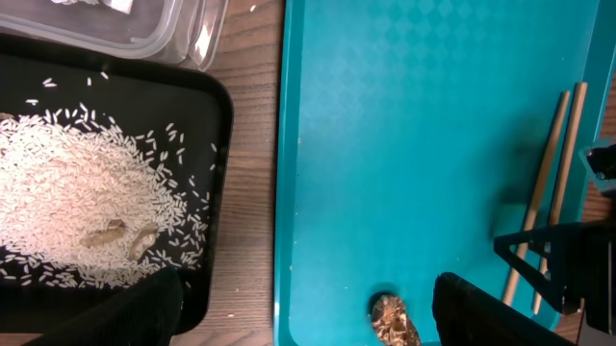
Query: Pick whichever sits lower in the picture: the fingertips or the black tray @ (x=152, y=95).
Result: the fingertips
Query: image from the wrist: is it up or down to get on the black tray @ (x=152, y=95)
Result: up
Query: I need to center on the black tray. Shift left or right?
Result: left
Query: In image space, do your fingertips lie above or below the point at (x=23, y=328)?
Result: above
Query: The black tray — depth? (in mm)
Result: 226
